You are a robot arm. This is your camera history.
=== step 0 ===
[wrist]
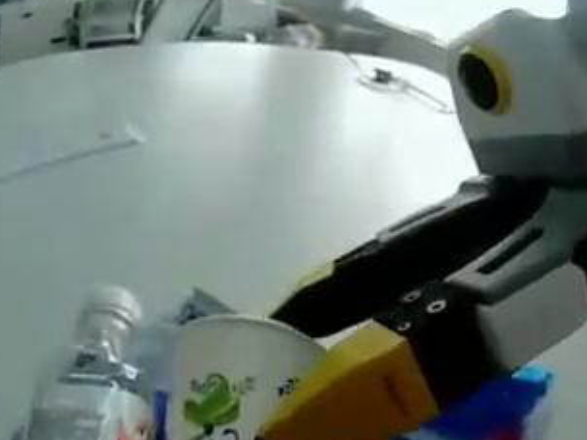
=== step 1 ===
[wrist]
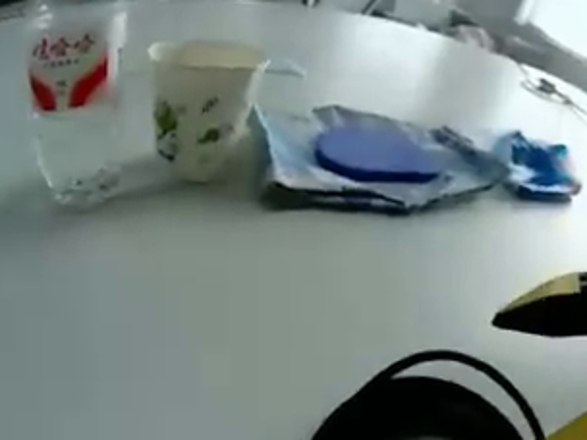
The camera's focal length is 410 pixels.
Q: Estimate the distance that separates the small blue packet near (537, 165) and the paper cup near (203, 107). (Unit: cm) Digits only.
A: 35.2
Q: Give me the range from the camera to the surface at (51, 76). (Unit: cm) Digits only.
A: 17.4
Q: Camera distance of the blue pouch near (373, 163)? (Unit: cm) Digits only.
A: 30.0
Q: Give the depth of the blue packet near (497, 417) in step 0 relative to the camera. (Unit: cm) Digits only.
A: 20.8
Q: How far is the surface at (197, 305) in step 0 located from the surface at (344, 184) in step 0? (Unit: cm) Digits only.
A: 26.7
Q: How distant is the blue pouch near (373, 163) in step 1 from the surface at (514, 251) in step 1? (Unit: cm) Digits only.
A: 12.4
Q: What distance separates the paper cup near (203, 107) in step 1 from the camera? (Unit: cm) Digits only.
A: 22.5
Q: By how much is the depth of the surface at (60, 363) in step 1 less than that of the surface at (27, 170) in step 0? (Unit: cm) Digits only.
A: 21.5
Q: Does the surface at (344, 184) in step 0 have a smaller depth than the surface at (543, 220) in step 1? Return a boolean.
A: False
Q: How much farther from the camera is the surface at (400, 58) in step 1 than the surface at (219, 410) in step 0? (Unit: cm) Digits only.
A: 54.4
